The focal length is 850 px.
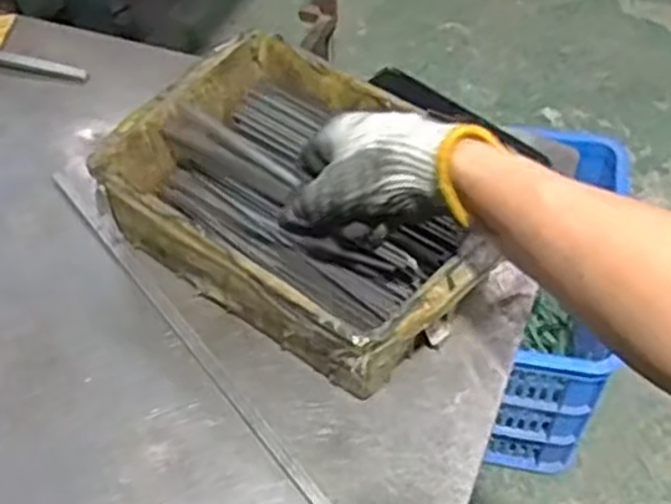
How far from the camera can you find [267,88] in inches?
25.12

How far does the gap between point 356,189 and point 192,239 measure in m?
0.111

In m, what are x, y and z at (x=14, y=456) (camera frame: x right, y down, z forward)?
(-0.194, 0.123, 0.501)

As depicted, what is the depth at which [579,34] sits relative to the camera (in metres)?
1.824

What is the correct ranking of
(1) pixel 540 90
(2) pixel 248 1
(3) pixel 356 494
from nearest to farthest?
1. (3) pixel 356 494
2. (1) pixel 540 90
3. (2) pixel 248 1

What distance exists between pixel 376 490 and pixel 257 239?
188 millimetres

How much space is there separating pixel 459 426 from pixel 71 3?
5.378ft

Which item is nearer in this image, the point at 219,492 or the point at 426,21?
the point at 219,492

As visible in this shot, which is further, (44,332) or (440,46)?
(440,46)

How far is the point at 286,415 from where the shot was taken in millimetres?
516

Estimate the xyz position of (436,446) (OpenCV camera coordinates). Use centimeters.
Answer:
(6.1, 11.7, 51.1)

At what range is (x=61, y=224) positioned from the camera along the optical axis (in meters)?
0.613

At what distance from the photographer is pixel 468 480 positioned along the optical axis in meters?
0.495

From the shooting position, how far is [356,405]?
1.711 feet

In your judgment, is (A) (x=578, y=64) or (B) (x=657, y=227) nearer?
(B) (x=657, y=227)

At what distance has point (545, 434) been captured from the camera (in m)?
1.144

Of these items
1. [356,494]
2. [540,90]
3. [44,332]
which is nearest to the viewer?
[356,494]

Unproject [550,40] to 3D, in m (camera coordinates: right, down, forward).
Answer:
(0.455, -0.448, 1.824)

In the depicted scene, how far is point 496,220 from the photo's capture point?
16.80 inches

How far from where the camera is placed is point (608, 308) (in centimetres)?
37.8

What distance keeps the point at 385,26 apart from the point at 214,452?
151.7 cm

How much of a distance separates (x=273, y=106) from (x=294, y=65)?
0.112ft

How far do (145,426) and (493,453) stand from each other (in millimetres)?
806
